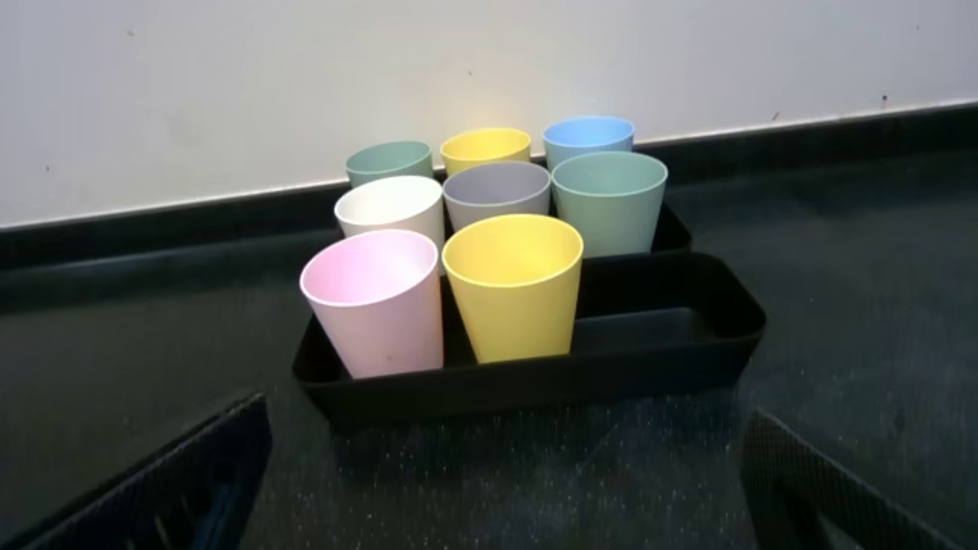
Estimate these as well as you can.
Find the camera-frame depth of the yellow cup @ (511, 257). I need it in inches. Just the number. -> 11.6
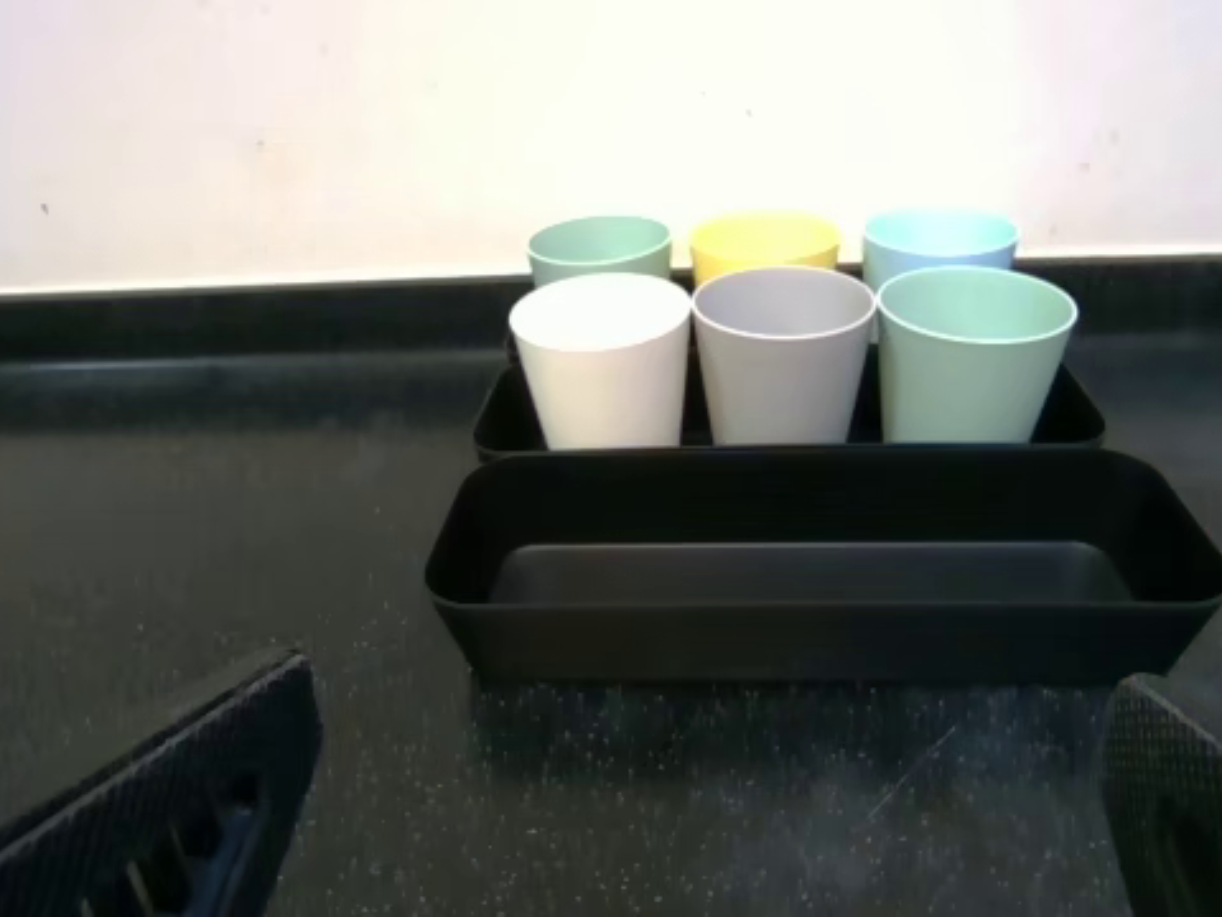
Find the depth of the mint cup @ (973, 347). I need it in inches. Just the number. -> 11.8
